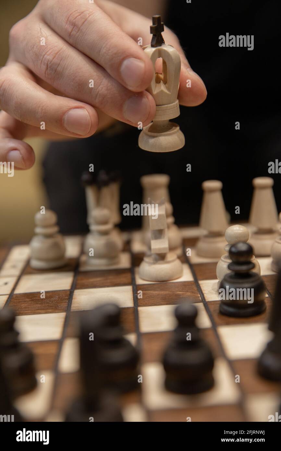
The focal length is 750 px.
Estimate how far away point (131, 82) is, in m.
0.385
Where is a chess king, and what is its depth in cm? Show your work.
Pixel: (163, 95)
Edge pixels: (158, 16), (163, 151)
Span in pixels = sqrt((163 - 158)**2 + (151 - 16)**2) = 135 px
Real span ~ 7.3 cm
Distance from the camera = focal length * real span / span in pixels = 750 * 7.3 / 135 = 40.6 cm
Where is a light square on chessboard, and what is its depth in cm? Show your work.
Pixel: (181, 401)
Edge pixels: (143, 389), (238, 388)
Span in pixels = sqrt((238 - 143)**2 + (389 - 388)**2) = 95 px
Real span ~ 4.1 cm
Distance from the camera = focal length * real span / span in pixels = 750 * 4.1 / 95 = 32.4 cm
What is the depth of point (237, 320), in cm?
37.5
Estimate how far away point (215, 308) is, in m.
0.389
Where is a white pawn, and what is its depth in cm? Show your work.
Pixel: (232, 240)
Edge pixels: (218, 289), (241, 225)
Span in pixels = sqrt((241 - 218)**2 + (289 - 225)**2) = 68 px
Real span ~ 3.7 cm
Distance from the camera = focal length * real span / span in pixels = 750 * 3.7 / 68 = 40.8 cm
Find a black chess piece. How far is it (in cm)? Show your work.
Pixel: (92, 380)
Edge pixels: (85, 312), (95, 421)
Span in pixels = sqrt((95 - 85)**2 + (421 - 312)**2) = 109 px
Real span ~ 4.5 cm
Distance from the camera = focal length * real span / span in pixels = 750 * 4.5 / 109 = 31.0 cm
